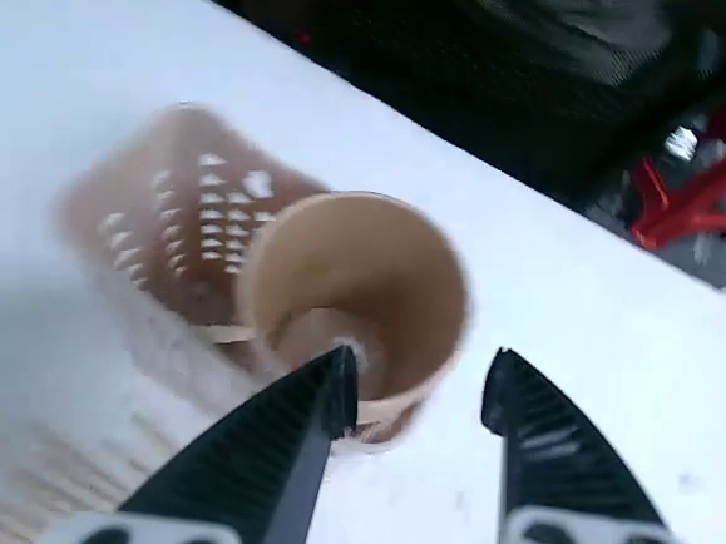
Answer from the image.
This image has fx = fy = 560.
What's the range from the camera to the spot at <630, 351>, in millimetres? Around 402 mm.
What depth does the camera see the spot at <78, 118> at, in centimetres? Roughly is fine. Around 39 cm.
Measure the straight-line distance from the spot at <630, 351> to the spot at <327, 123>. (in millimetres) Around 280 mm.
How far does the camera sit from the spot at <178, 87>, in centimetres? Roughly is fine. Around 42 cm.
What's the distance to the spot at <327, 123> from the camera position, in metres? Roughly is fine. Around 0.43 m.
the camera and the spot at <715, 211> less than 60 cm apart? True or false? False.
